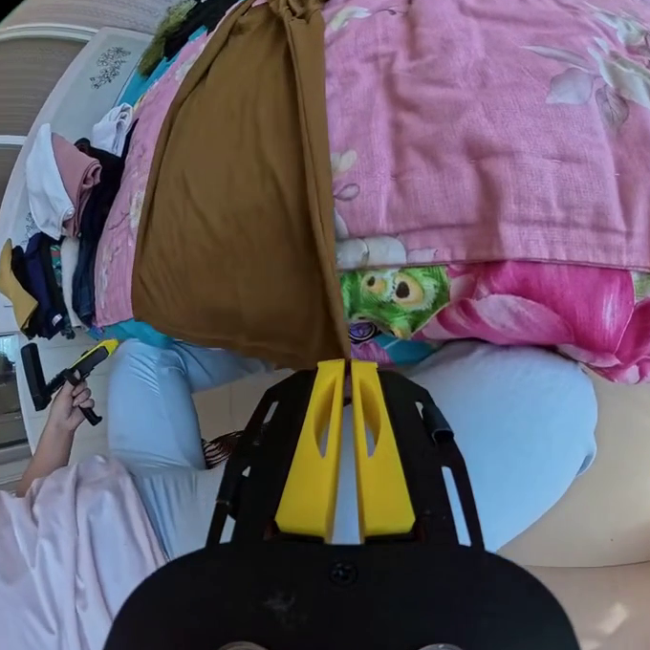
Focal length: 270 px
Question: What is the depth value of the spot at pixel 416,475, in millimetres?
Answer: Approximately 62 mm

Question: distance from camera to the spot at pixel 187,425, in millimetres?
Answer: Approximately 436 mm

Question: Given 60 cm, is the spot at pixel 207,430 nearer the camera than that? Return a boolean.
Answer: False

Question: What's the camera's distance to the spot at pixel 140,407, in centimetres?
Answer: Approximately 42.5 cm

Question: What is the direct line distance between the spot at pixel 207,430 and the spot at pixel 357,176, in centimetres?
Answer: Approximately 137.4 cm

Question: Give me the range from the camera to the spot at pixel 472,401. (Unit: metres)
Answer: Approximately 0.150 m

